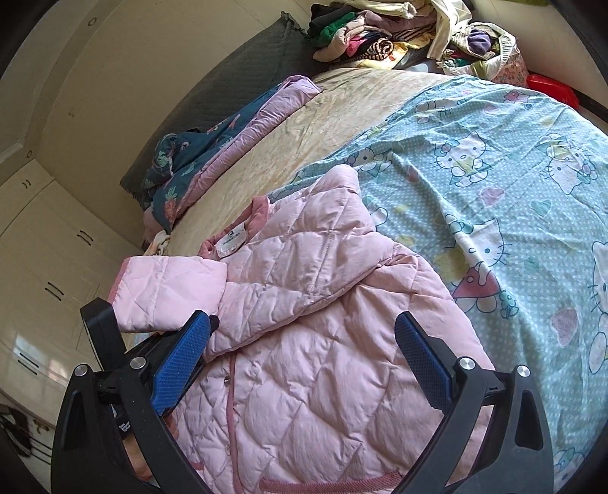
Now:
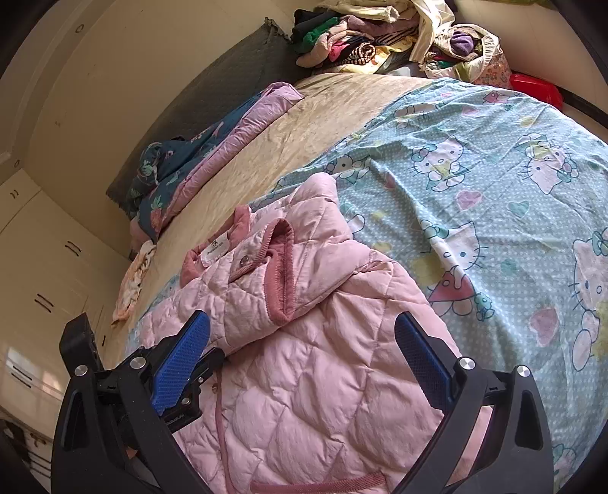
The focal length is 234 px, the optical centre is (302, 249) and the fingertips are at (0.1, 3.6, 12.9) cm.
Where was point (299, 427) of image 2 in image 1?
[316, 424]
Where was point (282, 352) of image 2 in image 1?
[300, 345]
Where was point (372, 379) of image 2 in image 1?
[396, 375]
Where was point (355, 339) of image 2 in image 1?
[378, 334]
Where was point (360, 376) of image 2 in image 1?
[382, 373]
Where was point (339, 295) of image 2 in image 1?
[362, 288]
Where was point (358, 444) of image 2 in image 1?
[377, 443]
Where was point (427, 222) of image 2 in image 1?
[452, 217]
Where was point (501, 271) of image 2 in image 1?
[524, 269]
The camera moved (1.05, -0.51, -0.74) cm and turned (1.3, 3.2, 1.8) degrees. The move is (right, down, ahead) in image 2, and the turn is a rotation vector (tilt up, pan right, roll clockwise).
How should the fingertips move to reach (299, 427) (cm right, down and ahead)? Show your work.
In image 1: (316, 424)
Lens distortion: too large to triangulate
Depth ~ 16.7 cm
Right of the camera ~ -0.3 cm
Down from the camera ~ 16.2 cm
Offset = (right, down, depth) - fingertips = (-0.3, 16.2, 16.7) - (0.1, 3.6, 12.9) = (-0.4, 12.6, 3.8) cm
Between the fingers? no
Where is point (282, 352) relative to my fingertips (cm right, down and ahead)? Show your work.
In image 1: (300, 345)
Lens distortion: small
Corrected for the turn = (300, 345) rotated by (-1.3, -3.2, -1.8) degrees = (290, 352)
Disparity in x = 290 - 282 = 8 px, too small to triangulate
Depth ~ 23.4 cm
Right of the camera ~ -2.2 cm
Down from the camera ~ 11.1 cm
Offset = (right, down, depth) - fingertips = (-2.2, 11.1, 23.4) - (0.1, 3.6, 12.9) = (-2.3, 7.5, 10.5) cm
Between the fingers? no
